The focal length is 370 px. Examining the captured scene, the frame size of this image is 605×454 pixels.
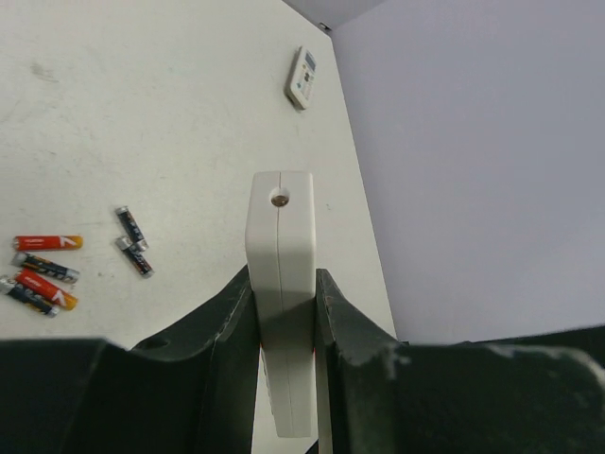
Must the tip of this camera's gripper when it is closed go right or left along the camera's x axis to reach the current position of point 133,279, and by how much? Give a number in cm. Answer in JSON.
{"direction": "left", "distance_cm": 14.1}

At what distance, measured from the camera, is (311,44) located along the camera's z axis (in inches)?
28.67

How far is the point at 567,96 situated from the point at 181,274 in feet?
2.292

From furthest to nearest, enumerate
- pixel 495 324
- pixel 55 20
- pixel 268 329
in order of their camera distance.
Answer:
pixel 495 324 > pixel 55 20 > pixel 268 329

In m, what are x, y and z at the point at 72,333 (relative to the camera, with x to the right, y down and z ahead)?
(-0.172, 0.077, 0.277)

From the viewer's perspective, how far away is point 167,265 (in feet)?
1.169

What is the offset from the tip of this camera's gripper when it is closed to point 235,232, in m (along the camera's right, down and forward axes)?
(-0.072, -0.016, 0.296)

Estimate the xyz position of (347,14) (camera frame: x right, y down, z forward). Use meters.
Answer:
(0.103, -0.476, 0.811)

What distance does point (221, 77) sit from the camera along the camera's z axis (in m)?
0.479

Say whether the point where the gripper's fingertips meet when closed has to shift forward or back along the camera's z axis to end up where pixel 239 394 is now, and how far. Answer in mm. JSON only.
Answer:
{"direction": "back", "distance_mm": 54}

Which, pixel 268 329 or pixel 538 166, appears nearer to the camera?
pixel 268 329

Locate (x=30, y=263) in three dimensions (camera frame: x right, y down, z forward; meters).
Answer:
(-0.186, 0.022, 0.254)

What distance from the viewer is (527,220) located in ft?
2.248

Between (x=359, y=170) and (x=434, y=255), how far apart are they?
24.0 cm

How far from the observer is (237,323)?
9.0cm

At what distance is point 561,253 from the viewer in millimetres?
662

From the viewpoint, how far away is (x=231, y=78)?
496mm

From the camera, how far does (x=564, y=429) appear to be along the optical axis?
0.030 m

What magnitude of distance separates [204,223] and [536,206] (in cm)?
60.2

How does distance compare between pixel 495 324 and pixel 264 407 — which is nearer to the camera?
pixel 264 407

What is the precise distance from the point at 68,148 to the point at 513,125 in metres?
0.712

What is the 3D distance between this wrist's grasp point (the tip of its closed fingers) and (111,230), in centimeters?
22.9

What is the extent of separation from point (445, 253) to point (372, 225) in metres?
0.166

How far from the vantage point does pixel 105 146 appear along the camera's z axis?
32.7 centimetres

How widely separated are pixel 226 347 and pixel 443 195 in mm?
754

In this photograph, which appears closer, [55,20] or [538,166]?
[55,20]

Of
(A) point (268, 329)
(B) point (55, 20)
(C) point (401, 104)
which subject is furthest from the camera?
(C) point (401, 104)
